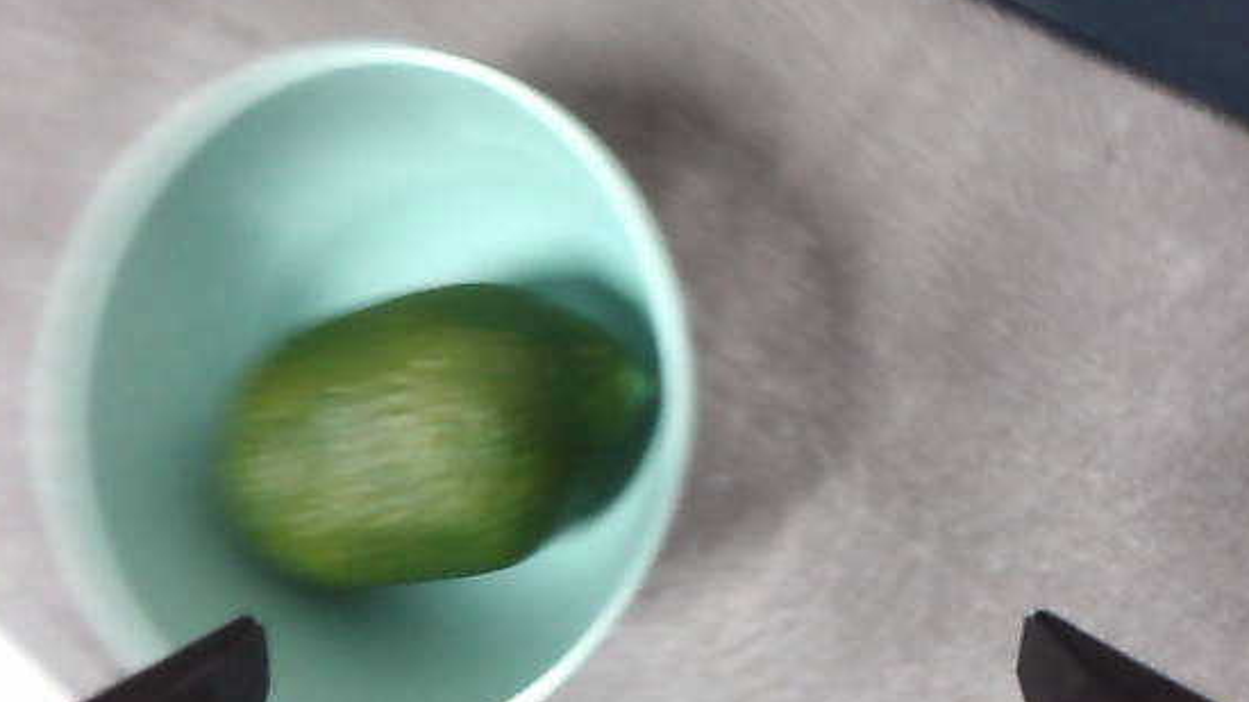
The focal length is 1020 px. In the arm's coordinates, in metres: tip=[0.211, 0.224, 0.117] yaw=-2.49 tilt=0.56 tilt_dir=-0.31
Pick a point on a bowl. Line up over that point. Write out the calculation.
Bowl: pixel (151, 201)
Going straight down, the gripper lands at: (791, 582)
Error right in the image ≈ -0.102 m
Error up in the image ≈ 0.069 m
Image right, in the arm's axes = (cos(yaw), sin(yaw)) = (cos(-2.49), sin(-2.49)) = (-0.795, -0.606)
Image up, in the arm's axes = (-sin(yaw), cos(yaw)) = (0.606, -0.795)
Move = error right × image right + error up × image up = -0.102 × (-0.795, -0.606) + 0.069 × (0.606, -0.795) = (0.123, 0.007) m
Goal = tip + move = (0.211, 0.224) + (0.123, 0.007) = (0.334, 0.231) m
Length of the move = √(0.123² + 0.007²) = 0.123 m
Lined up to begin with (within 0.02 m)? 0.123 ≥ 0.02, so no
